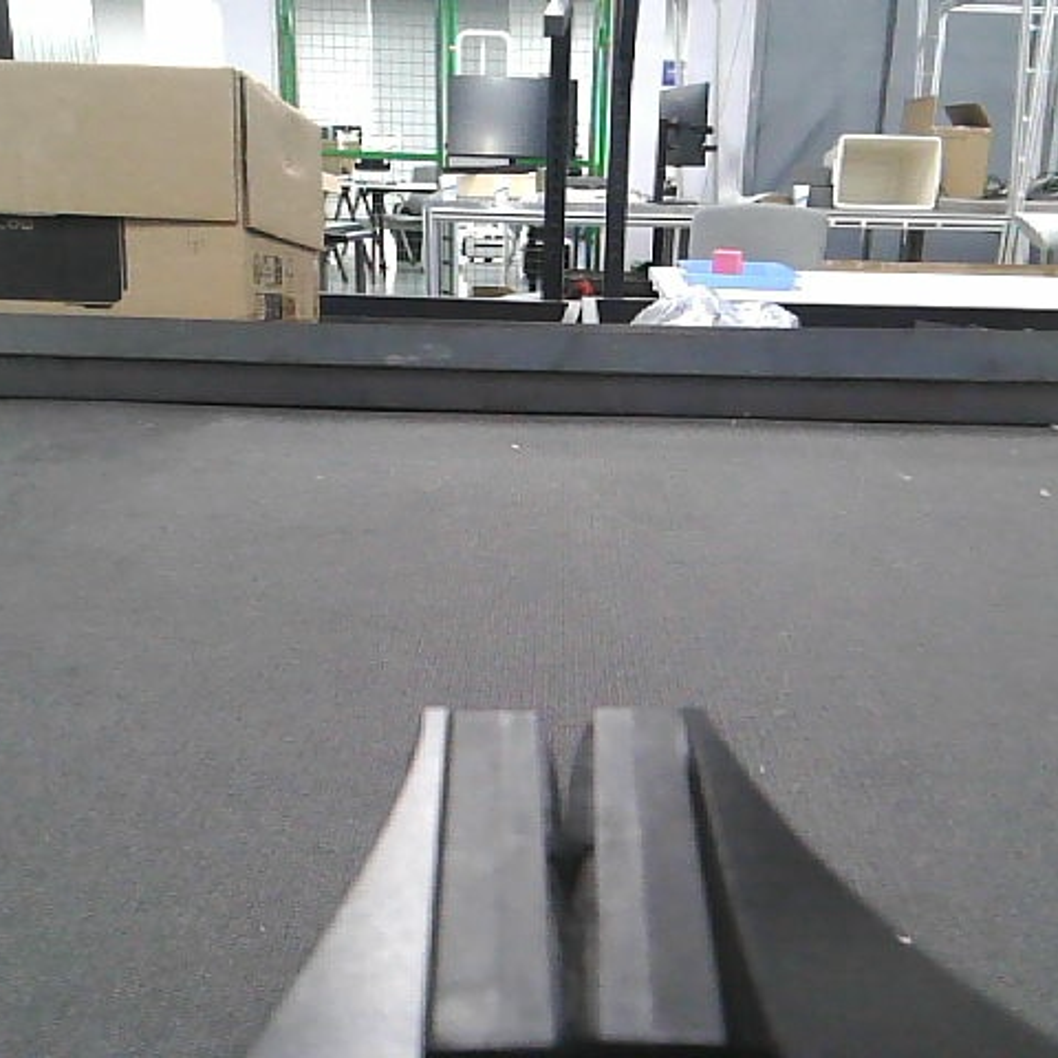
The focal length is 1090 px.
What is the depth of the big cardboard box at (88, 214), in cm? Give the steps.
Physical size ≈ 20.6 cm
Edges: (85, 314), (93, 67)
Size in pixels = √((93 - 85)² + (314 - 67)²) = 247 px
Depth = focal length · physical size / size in pixels = 1090 · 20.6 / 247 = 90.9 cm
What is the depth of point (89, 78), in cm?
92.1
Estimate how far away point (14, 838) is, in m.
0.39
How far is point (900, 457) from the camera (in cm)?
87.5
